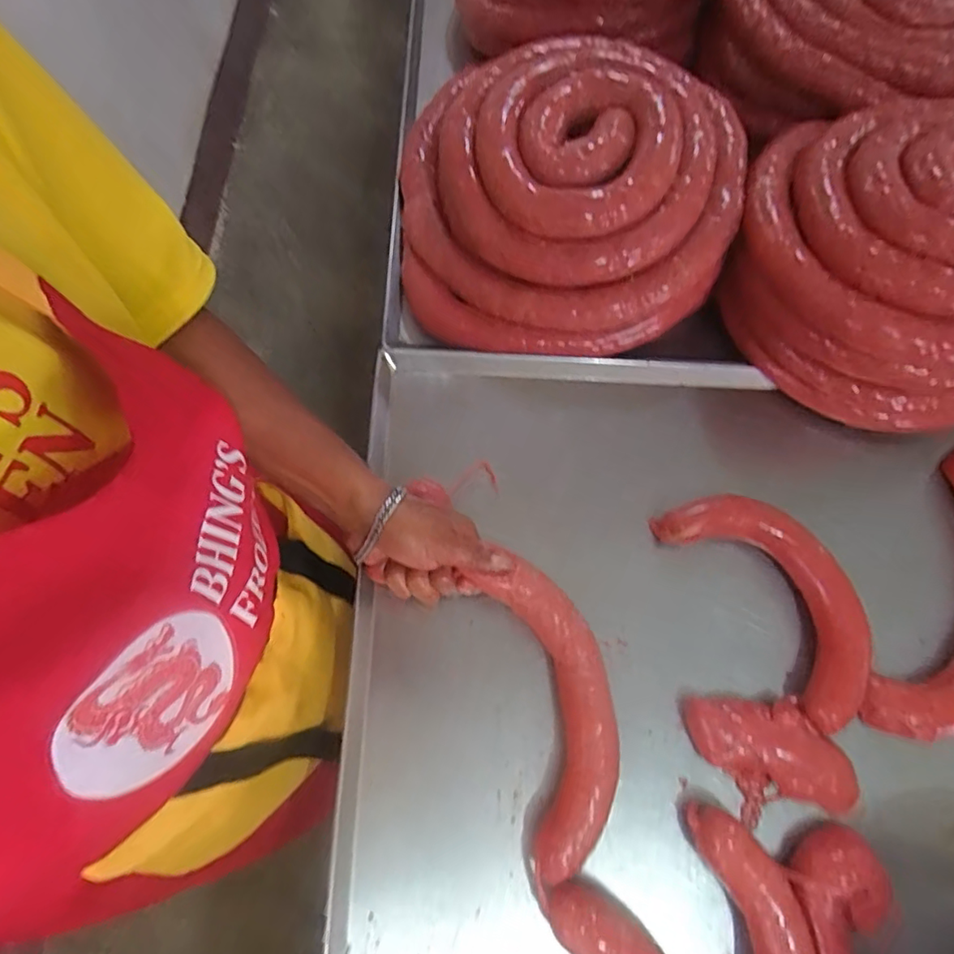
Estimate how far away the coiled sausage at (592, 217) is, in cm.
55.6
